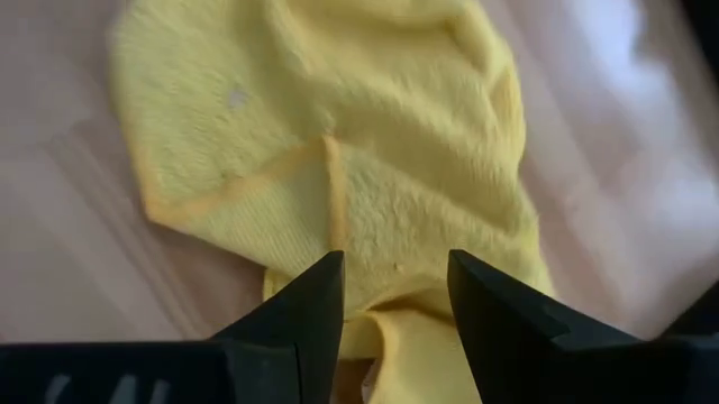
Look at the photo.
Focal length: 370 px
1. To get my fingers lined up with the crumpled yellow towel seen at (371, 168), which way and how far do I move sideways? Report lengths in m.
0.007 m to the left
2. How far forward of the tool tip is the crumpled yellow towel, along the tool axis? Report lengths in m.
0.053 m
